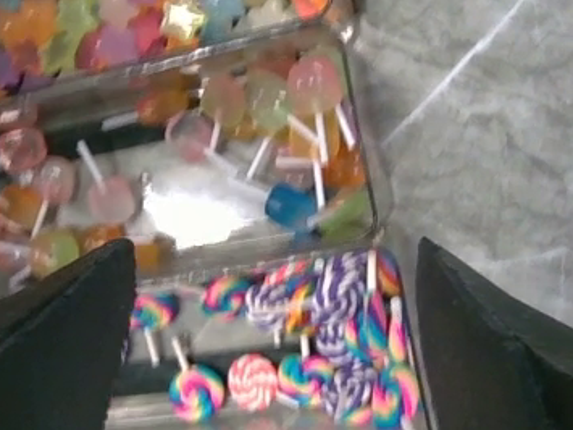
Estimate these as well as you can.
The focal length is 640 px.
Relative to the camera, pixel (420, 194) sits at a depth of 0.272 m.
Pixel (464, 411) has a depth from the camera of 0.102 m.
The range from the camera to pixel (13, 228) is 0.315 m.
Of pixel (39, 238) and pixel (562, 33), the camera is farther from pixel (39, 238).
The 3D distance between pixel (562, 33) and pixel (39, 238) comes to 0.255 m.
Going straight from pixel (420, 194) to pixel (347, 94) covers 0.056 m.
Along the camera's viewing axis, pixel (357, 130) is 0.256 m out.
The camera is separated from pixel (347, 94) by 0.249 m.
